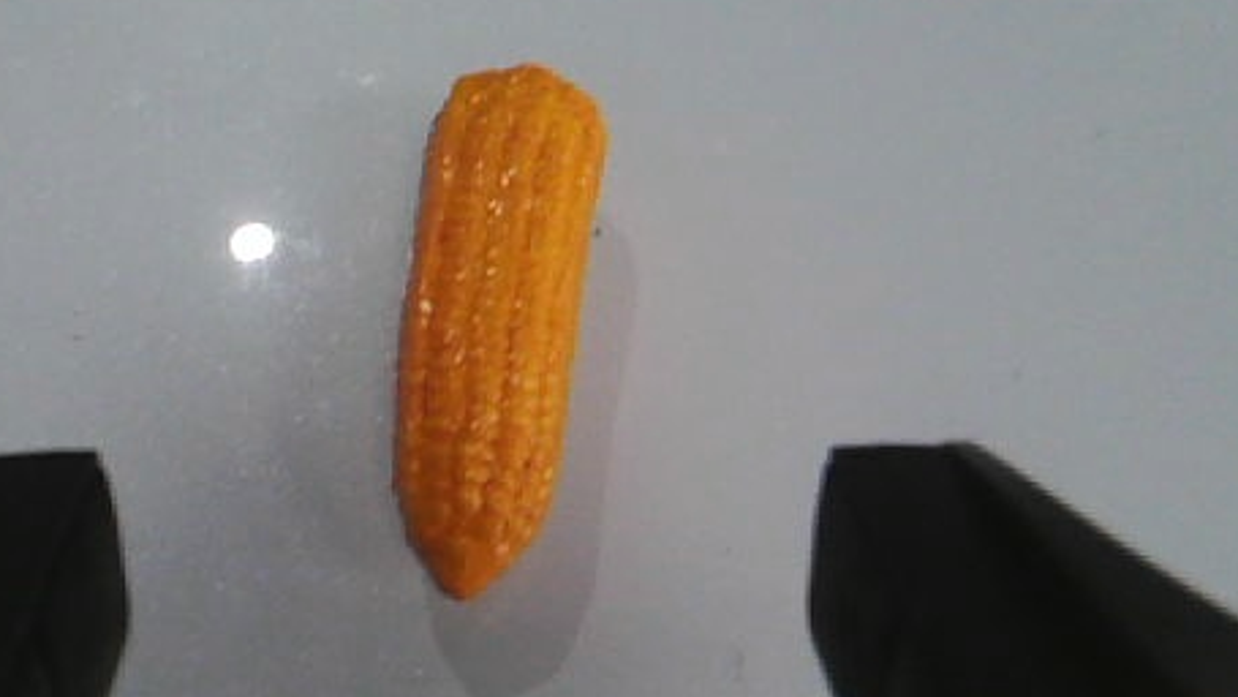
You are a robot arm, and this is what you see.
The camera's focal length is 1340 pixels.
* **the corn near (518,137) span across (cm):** 4.0
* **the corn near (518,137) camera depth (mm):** 329
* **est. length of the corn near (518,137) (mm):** 131
